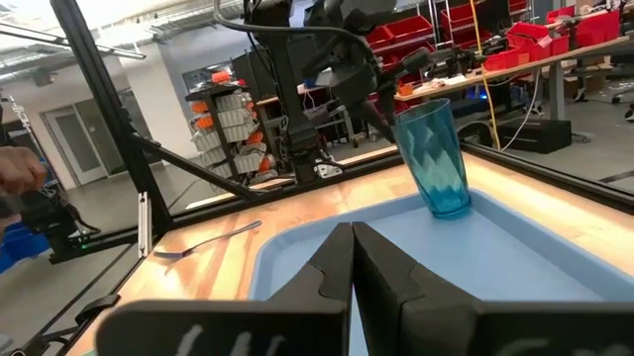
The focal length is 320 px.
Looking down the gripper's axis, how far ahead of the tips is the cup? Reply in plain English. Looking down the gripper's axis, the fingertips are behind the cup by 31.8 cm.
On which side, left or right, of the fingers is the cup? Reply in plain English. From the hand's current position, the cup is to the right.
